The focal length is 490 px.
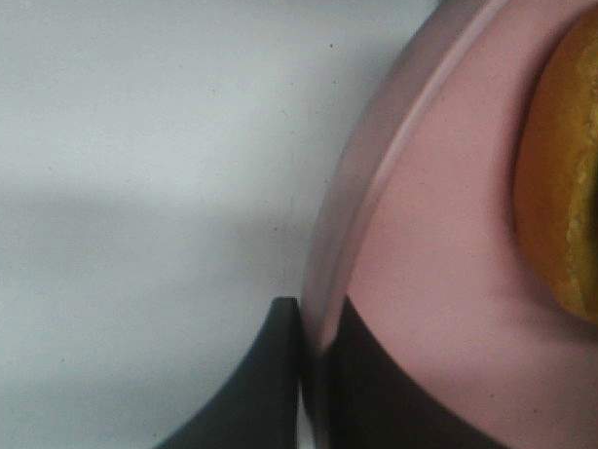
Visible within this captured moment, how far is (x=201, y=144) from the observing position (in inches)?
7.22

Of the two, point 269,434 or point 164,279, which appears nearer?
point 269,434

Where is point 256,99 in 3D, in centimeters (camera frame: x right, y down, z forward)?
(-1.7, -4.9, 19.1)

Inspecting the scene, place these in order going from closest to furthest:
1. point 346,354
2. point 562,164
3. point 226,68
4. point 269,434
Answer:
1. point 269,434
2. point 346,354
3. point 562,164
4. point 226,68

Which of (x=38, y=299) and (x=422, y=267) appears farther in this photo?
(x=38, y=299)

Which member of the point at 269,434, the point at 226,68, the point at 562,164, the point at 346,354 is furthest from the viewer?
the point at 226,68

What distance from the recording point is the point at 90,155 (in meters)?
0.166

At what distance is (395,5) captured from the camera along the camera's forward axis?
214mm

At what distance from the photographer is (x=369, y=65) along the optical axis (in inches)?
8.40

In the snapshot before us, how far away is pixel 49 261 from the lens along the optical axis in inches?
6.49

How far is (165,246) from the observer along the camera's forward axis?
0.598 ft

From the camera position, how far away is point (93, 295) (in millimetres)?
173

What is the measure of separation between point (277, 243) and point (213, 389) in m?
0.066

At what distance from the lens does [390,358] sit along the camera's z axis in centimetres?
9.2

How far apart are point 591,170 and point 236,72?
125mm

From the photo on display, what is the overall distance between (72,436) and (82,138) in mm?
108

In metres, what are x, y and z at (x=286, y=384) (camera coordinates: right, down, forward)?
(-0.002, 0.026, 0.080)

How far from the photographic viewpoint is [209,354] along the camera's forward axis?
0.663 ft

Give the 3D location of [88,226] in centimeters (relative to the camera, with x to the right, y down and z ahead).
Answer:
(-7.3, 0.1, 16.9)

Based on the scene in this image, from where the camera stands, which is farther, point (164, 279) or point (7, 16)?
point (164, 279)

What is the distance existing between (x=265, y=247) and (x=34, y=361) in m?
0.091

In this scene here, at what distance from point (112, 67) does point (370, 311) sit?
0.388 feet

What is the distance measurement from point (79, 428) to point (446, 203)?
0.155 m
